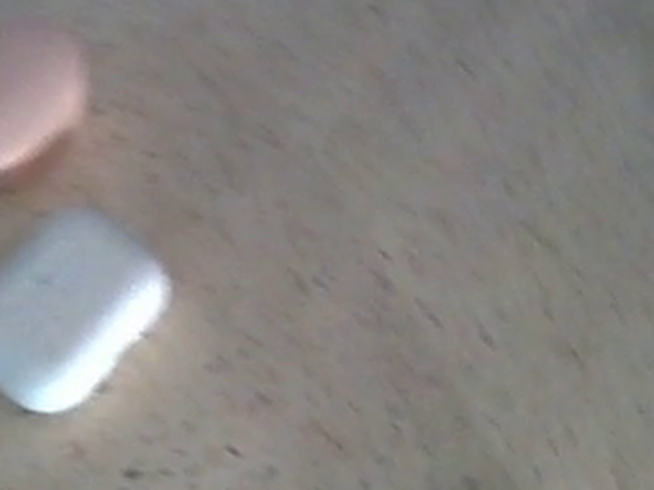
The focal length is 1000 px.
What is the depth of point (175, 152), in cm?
33.5
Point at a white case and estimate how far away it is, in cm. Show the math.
Pixel: (50, 324)
Opposite edges: (5, 262), (116, 360)
Size in the image = sqrt((116 - 5)^2 + (360 - 262)^2) = 148 px
True size: about 4.3 cm
Depth = focal length * true size / size in the image = 1000 * 4.3 / 148 = 29.1 cm
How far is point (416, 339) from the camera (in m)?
0.304
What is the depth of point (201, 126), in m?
0.341
